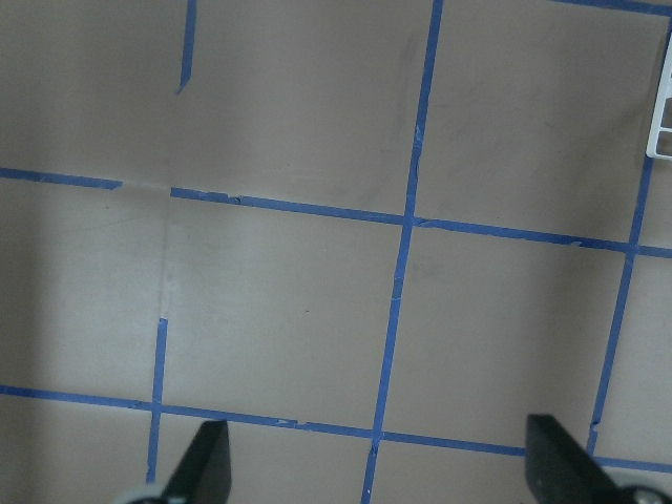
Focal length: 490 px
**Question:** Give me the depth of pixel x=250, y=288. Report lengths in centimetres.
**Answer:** I'd say 52.2 cm.

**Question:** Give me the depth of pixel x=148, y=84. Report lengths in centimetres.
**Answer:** I'd say 49.5 cm.

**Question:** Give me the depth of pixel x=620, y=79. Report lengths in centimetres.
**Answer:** I'd say 48.9 cm.

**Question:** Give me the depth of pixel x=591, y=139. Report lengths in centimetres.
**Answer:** I'd say 49.7 cm.

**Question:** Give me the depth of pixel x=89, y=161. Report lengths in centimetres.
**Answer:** I'd say 50.6 cm.

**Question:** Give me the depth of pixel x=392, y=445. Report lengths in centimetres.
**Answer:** I'd say 54.3 cm.

